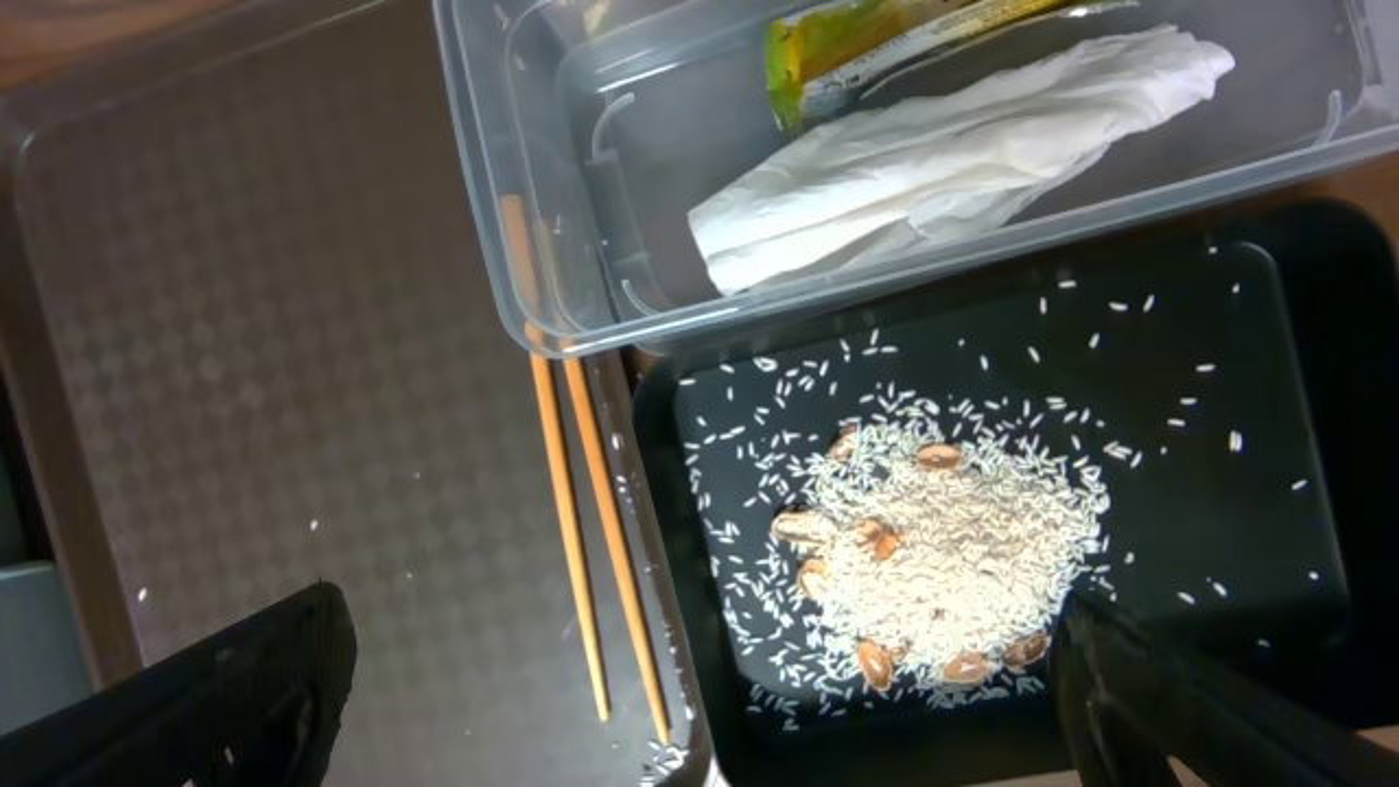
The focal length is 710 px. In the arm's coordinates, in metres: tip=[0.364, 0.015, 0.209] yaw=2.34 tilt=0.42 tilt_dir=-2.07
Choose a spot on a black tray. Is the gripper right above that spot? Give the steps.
Black tray: at (1212, 517)
Spot straight below the gripper: (760, 457)
Gap right in the image: about 0.183 m
Gap up in the image: about -0.020 m
Image right, in the arm's axes = (cos(yaw), sin(yaw)) = (cos(2.34), sin(2.34)) = (-0.696, 0.718)
Image up, in the arm's axes = (-sin(yaw), cos(yaw)) = (-0.718, -0.696)
Move = gap right * image right + gap up * image up = 0.183 * (-0.696, 0.718) + (-0.020) * (-0.718, -0.696) = (-0.113, 0.145) m
New position = tip + move = (0.364, 0.015) + (-0.113, 0.145) = (0.251, 0.160) m
Distance to move = sqrt((-0.113)^2 + 0.145^2) = 0.184 m
Lined up (within 0.02 m)? 0.184 >= 0.02, so no
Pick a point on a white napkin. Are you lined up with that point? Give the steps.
White napkin: at (910, 175)
Spot straight below the gripper: (760, 457)
Gap right in the image: about 0.056 m
Gap up in the image: about 0.111 m
Image right, in the arm's axes = (cos(yaw), sin(yaw)) = (cos(2.34), sin(2.34)) = (-0.696, 0.718)
Image up, in the arm's axes = (-sin(yaw), cos(yaw)) = (-0.718, -0.696)
Move = gap right * image right + gap up * image up = 0.056 * (-0.696, 0.718) + 0.111 * (-0.718, -0.696) = (-0.119, -0.037) m
New position = tip + move = (0.364, 0.015) + (-0.119, -0.037) = (0.245, -0.022) m
Distance to move = sqrt((-0.119)^2 + (-0.037)^2) = 0.125 m
Lined up (within 0.02 m)? 0.125 >= 0.02, so no
